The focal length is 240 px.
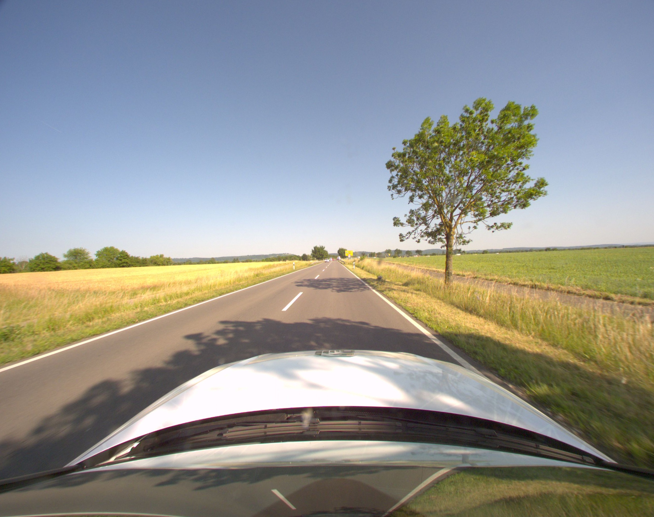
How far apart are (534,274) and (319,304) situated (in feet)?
55.0

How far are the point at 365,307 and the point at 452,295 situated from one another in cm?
392

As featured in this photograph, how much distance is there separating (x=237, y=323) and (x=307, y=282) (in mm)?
10047

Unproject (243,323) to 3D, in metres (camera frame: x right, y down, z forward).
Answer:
(-2.14, 1.59, 5.97)

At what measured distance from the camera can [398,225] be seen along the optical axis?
10635mm

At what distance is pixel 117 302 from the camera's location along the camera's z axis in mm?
8515

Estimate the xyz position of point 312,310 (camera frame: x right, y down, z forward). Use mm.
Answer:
(-571, 1569, 7349)

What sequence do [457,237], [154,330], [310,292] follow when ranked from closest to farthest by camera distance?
1. [154,330]
2. [457,237]
3. [310,292]

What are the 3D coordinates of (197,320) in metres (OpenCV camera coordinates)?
(-3.44, 1.62, 6.27)

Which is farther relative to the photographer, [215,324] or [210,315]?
[210,315]

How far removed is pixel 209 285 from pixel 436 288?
40.0 feet

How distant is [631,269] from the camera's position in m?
16.0

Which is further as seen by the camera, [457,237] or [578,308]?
[457,237]

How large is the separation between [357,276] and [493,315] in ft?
47.0

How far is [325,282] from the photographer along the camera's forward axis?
16.0 m

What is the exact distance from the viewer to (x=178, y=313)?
7.21m

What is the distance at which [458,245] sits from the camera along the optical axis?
980 centimetres

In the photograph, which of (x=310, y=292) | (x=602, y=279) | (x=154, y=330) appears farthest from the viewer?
(x=602, y=279)

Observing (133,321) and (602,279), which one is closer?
(133,321)

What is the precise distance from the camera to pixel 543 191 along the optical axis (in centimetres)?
1005

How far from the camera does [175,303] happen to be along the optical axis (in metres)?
8.56

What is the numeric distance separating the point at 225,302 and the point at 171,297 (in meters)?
3.69

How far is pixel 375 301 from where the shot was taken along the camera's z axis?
8855mm
